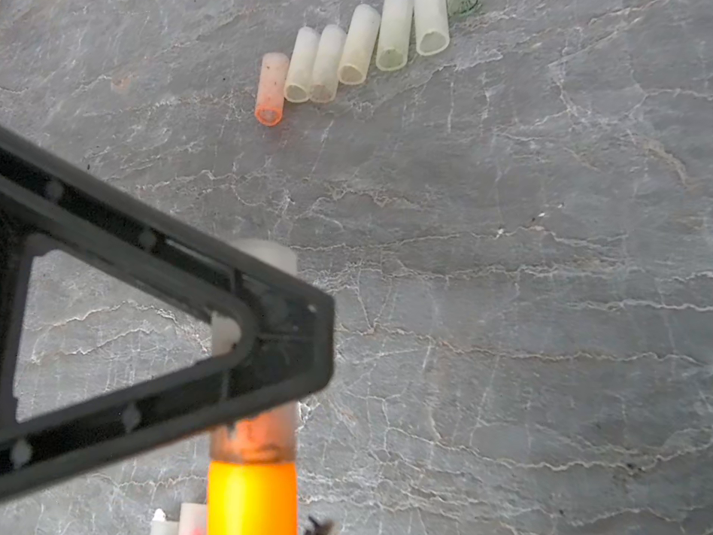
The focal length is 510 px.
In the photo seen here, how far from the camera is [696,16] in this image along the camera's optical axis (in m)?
0.235

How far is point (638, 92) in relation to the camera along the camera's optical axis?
230 mm

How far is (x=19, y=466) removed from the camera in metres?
0.062

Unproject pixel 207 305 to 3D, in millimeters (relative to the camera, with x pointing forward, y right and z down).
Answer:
(82, -25, 6)

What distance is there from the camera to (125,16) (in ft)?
1.291

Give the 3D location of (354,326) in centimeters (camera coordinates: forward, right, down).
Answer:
(22.9, -0.2, 2.5)

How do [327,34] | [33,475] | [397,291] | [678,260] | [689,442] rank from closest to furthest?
[33,475]
[689,442]
[678,260]
[397,291]
[327,34]

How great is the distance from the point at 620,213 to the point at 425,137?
0.278 ft

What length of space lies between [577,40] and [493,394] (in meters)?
0.147

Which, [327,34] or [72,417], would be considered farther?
[327,34]

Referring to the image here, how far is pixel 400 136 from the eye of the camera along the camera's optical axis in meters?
0.259

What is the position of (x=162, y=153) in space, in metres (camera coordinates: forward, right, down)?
(0.316, -0.125, -0.069)

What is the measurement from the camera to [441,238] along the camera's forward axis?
0.763 feet

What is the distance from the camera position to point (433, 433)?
203 mm

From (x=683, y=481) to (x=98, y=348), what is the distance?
266 millimetres

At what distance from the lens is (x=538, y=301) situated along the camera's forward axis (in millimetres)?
211

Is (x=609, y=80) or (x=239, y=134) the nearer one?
(x=609, y=80)

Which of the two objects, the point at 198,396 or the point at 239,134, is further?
the point at 239,134

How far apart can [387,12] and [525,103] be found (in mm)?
84

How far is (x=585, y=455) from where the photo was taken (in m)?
0.187

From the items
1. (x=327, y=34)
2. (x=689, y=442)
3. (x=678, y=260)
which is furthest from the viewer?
(x=327, y=34)

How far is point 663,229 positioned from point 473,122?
84mm
